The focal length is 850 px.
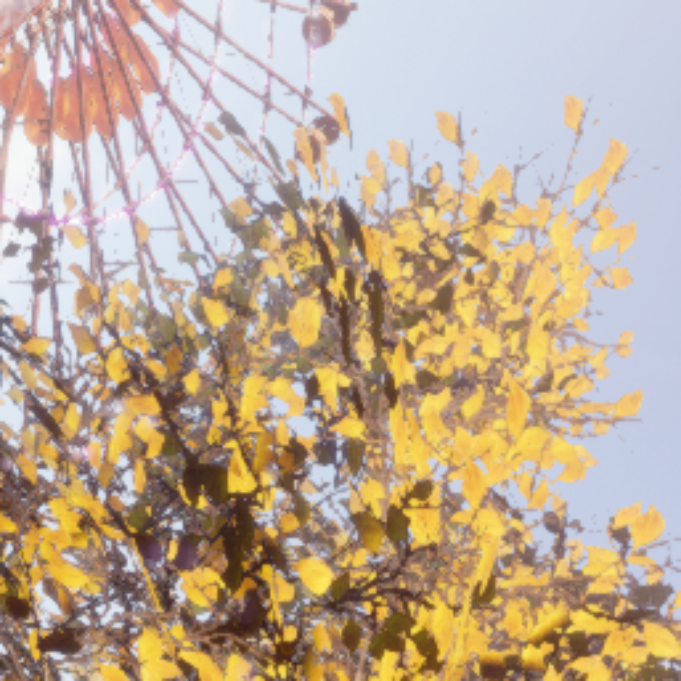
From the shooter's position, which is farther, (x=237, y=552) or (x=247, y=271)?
(x=247, y=271)

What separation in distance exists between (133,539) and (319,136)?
38277 millimetres

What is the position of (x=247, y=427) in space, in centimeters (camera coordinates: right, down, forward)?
(-121, 114, 1078)

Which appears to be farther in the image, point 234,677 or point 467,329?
point 467,329

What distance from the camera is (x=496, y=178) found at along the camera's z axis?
15631 millimetres

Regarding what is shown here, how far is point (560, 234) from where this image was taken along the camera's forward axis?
52.2 ft

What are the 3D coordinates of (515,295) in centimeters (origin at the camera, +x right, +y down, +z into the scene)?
(275, -62, 1559)

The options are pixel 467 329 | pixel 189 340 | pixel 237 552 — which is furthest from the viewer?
pixel 467 329

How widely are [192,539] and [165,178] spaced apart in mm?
26480

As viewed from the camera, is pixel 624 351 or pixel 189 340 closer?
pixel 189 340

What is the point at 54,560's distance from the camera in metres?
9.05

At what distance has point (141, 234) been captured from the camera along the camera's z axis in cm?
1001

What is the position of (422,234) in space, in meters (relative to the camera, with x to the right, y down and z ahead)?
(1.21, -1.65, 15.35)

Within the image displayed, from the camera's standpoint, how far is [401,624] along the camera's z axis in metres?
8.10

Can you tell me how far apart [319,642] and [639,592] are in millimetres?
23395

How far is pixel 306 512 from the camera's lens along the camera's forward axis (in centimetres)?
996

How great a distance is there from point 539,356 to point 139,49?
82.0 ft

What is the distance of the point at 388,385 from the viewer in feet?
29.7

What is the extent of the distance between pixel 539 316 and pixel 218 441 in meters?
6.53

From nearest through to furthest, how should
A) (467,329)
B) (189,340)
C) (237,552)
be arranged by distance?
(237,552) → (189,340) → (467,329)

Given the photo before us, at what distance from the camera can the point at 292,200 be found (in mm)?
14739

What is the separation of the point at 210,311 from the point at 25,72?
1913 cm

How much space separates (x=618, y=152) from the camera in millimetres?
15534
